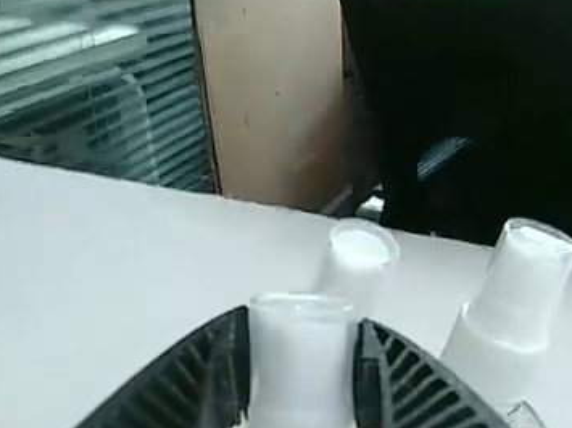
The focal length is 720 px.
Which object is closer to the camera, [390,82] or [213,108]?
[390,82]

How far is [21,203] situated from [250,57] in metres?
0.614

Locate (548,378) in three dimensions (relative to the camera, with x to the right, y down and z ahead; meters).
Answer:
(0.131, 0.082, 0.351)

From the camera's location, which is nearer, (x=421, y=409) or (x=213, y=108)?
(x=421, y=409)

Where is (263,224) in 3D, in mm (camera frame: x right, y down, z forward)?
(-17, 8, 539)

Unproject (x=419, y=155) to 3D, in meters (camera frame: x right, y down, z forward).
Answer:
(0.111, -0.049, 0.598)

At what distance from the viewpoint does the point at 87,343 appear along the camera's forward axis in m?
0.414

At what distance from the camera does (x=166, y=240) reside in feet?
1.722

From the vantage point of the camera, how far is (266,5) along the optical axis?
3.824ft

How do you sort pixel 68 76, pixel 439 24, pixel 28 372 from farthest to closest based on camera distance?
pixel 68 76 → pixel 439 24 → pixel 28 372

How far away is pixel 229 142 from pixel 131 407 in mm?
1046

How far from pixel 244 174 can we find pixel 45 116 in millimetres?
328

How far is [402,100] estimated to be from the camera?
0.570 metres

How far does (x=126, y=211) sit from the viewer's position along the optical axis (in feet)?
1.900

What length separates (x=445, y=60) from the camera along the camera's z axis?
0.520 m

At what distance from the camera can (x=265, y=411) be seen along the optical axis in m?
0.131

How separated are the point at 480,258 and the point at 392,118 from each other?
16.8 centimetres

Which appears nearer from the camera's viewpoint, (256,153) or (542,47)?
(542,47)

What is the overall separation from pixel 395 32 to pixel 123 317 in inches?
10.85

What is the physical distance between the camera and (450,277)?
0.446 meters

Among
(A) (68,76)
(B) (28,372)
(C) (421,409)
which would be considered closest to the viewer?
(C) (421,409)

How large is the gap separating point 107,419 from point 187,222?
0.450 meters

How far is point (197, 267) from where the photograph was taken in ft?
1.592
